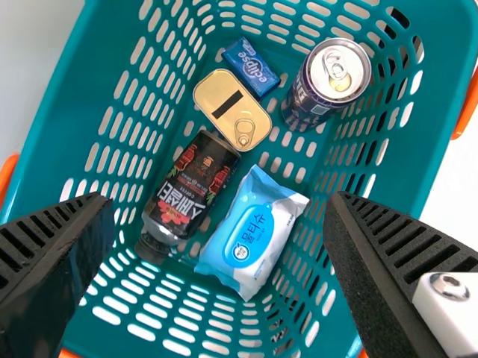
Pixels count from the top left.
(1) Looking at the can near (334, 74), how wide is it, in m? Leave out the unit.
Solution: 0.05
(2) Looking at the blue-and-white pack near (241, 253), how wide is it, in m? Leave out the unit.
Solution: 0.08
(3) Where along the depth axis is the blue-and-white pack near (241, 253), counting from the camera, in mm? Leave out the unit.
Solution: 336
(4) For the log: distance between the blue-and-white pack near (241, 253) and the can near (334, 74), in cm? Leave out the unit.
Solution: 21
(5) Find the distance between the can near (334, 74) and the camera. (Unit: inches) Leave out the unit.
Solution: 10
